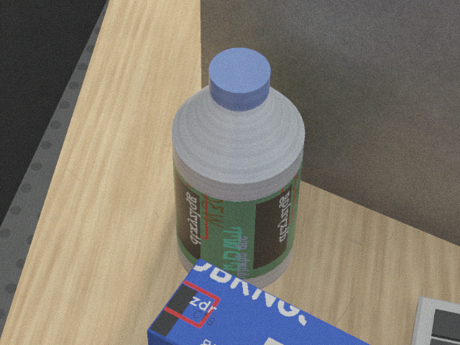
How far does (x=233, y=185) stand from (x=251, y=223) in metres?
0.035

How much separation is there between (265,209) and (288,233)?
44 millimetres

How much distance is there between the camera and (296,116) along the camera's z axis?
0.578m

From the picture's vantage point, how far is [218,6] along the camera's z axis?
61.1 centimetres

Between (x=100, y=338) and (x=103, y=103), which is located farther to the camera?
(x=103, y=103)

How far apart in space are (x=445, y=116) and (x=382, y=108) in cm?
3.7

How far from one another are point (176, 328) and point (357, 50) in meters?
0.223

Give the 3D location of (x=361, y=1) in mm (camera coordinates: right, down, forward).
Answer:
(66, -85, 556)

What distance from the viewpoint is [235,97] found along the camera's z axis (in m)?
0.536

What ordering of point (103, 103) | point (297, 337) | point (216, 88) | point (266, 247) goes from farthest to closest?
point (103, 103) > point (266, 247) > point (216, 88) > point (297, 337)

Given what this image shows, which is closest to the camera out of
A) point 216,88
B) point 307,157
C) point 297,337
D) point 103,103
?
point 297,337

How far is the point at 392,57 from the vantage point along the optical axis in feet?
1.886

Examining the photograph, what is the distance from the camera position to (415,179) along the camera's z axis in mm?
636

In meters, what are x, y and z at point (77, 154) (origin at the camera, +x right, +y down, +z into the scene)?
(-0.095, -0.011, 0.701)

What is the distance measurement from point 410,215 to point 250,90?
0.569 ft

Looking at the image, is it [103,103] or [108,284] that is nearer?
[108,284]

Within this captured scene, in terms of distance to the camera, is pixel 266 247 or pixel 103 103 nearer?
pixel 266 247

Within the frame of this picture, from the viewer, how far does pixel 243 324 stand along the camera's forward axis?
0.419 m

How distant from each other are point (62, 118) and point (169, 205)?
3.045ft

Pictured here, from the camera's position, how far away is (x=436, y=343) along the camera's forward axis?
0.602 meters

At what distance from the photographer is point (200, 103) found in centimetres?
56.1

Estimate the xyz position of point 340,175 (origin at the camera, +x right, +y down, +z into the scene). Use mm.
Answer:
(66, 2, 668)

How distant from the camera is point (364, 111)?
616mm
